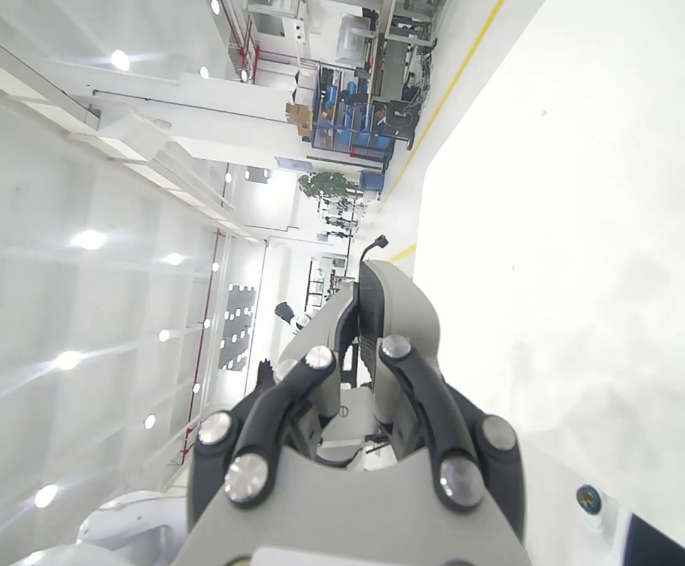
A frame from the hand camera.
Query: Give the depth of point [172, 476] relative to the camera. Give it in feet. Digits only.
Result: 20.8
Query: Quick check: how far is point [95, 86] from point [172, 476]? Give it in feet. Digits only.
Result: 24.0
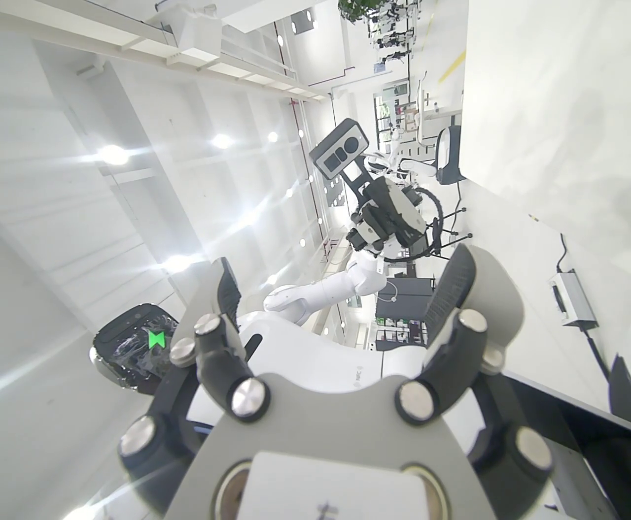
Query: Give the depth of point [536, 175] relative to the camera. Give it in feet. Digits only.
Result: 0.9
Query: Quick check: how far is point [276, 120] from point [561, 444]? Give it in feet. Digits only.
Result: 23.4
